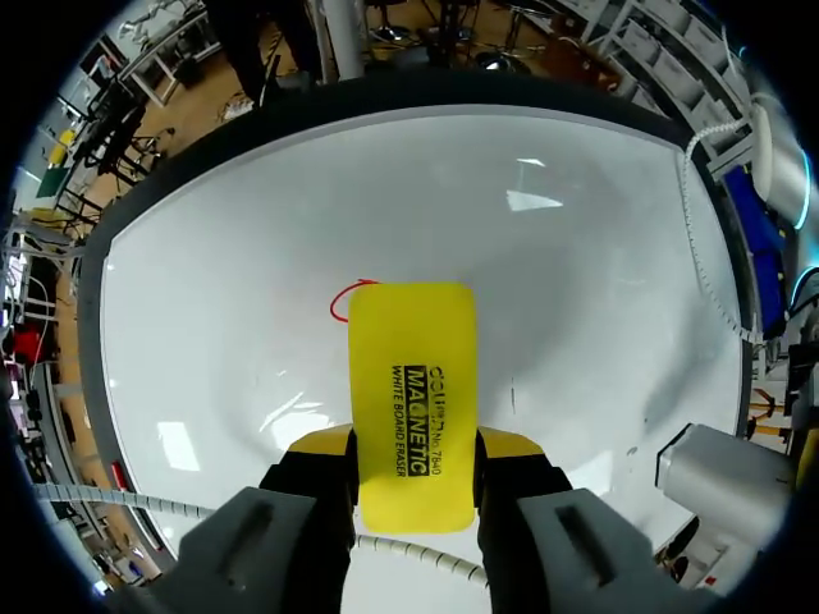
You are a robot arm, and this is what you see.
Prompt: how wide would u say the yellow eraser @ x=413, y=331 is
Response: 4.4 centimeters

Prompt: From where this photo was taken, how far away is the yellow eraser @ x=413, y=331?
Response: 9.4 centimeters

